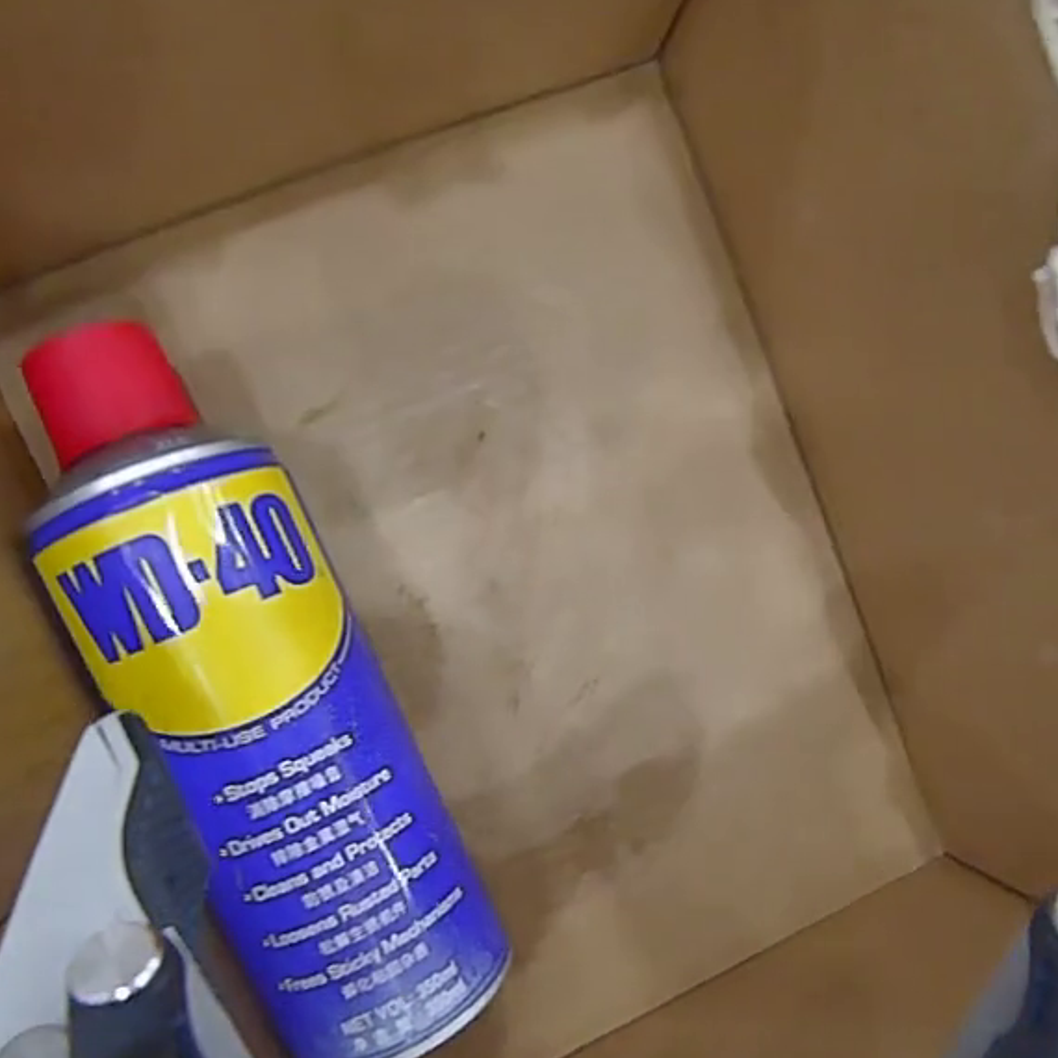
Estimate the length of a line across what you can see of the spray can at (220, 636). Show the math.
Actual span ≈ 19.7 cm
Edges: (63, 332), (434, 1049)
Span in the image = sqrt((434 - 63)^2 + (1049 - 332)^2) = 807 px
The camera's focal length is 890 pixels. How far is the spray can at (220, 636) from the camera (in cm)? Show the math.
Depth = focal length * actual span / span in the image = 890 * 19.7 / 807 = 21.7 cm
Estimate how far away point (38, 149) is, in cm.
18.4
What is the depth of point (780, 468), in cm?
30.1
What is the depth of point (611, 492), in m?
0.29
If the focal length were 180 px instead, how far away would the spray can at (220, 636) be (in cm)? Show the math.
Depth = focal length * actual span / span in the image = 180 * 19.7 / 807 = 4.4 cm
